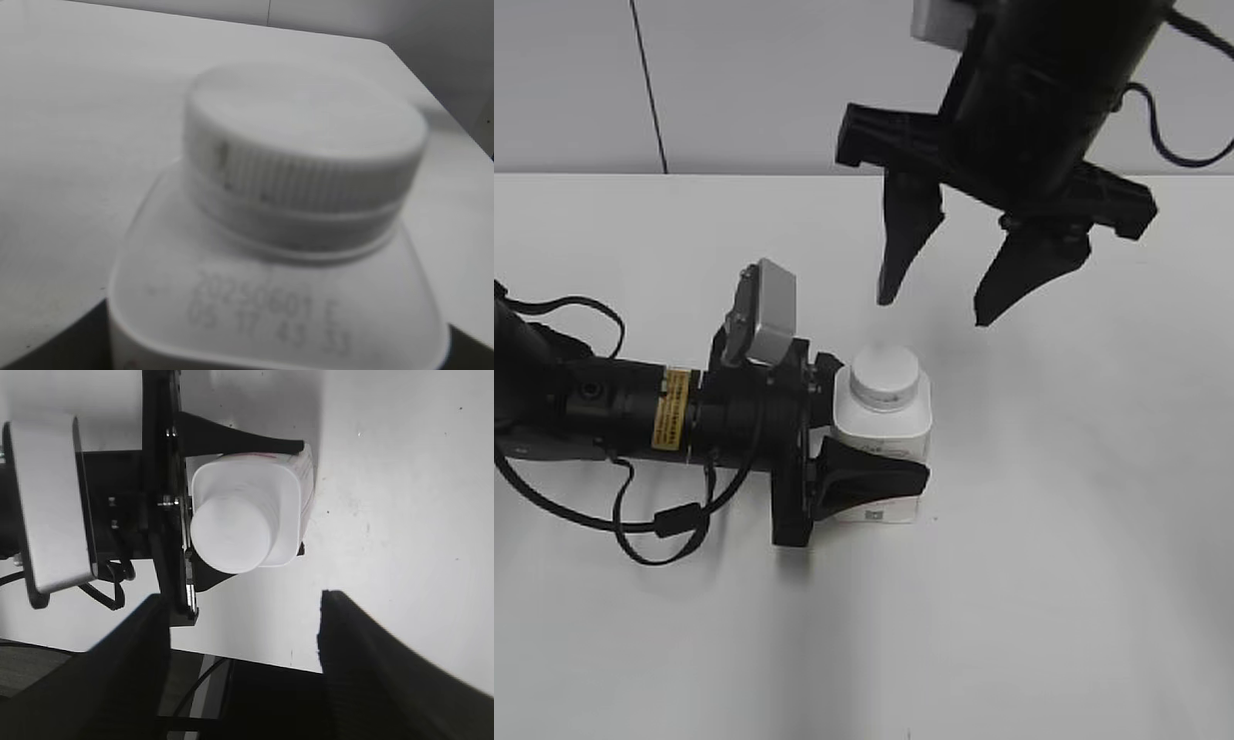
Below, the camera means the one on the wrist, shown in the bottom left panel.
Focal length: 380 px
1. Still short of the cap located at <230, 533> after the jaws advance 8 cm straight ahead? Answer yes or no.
no
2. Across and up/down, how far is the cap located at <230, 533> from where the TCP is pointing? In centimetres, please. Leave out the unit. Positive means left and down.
[+0.6, -0.7]
